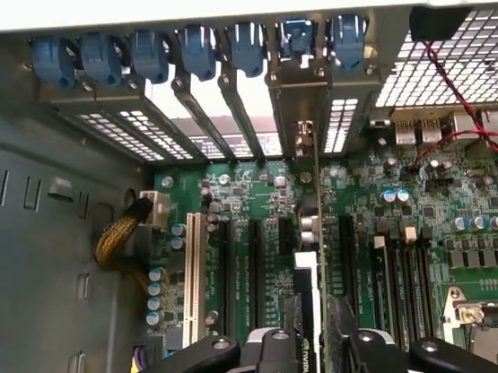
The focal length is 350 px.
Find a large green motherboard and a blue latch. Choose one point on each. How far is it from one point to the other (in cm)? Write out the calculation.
Large green motherboard: pixel (401, 286), depth ≈ 23.0 cm
Blue latch: pixel (198, 56), depth ≈ 13.9 cm
Gap across the image ≈ 16.2 cm
Depth gap = 23.0 - 13.9 = 9.1 cm
Straight-line distance = √(gap across the image² + depth gap²) = √(16.2² + 9.1²) = 18.6 cm
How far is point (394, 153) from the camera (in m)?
0.25
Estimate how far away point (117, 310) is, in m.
0.21
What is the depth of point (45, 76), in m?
0.14
